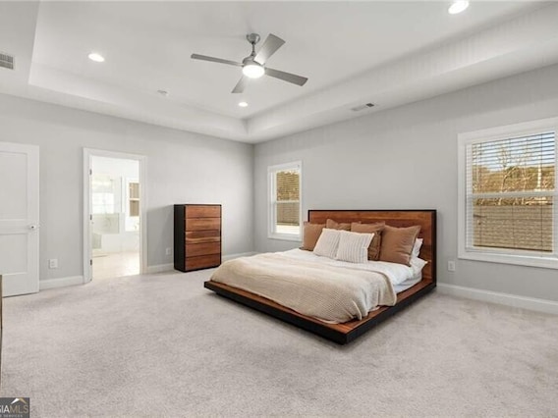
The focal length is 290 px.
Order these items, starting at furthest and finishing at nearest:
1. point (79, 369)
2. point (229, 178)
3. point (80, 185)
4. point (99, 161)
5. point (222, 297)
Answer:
1. point (99, 161)
2. point (229, 178)
3. point (80, 185)
4. point (222, 297)
5. point (79, 369)

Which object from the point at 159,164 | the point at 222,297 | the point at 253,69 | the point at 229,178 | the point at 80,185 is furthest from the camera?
the point at 229,178

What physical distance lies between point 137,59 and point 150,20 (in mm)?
840

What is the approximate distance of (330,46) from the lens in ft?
10.4

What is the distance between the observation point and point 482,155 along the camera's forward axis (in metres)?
3.56

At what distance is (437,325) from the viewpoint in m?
2.82

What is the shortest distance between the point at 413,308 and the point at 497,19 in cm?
298

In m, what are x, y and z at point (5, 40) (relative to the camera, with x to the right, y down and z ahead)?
(-2.44, -1.51, 2.67)

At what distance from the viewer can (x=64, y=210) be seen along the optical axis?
4313 millimetres

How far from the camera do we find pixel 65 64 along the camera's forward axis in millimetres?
3559

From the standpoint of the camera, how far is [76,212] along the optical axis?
14.5 ft

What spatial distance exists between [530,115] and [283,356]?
3603 millimetres

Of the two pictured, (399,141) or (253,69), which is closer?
(253,69)

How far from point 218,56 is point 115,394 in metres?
3.29

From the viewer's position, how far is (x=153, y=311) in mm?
3264

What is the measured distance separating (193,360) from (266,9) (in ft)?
9.73

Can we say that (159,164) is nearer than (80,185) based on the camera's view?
No

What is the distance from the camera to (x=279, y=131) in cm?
563

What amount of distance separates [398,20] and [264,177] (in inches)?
164

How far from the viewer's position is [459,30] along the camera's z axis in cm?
289

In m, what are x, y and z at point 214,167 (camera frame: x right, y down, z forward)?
(-1.31, -0.85, 6.04)

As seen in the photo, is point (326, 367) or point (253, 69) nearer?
point (326, 367)

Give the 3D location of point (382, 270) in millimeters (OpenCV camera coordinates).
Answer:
(1140, 674, 3221)
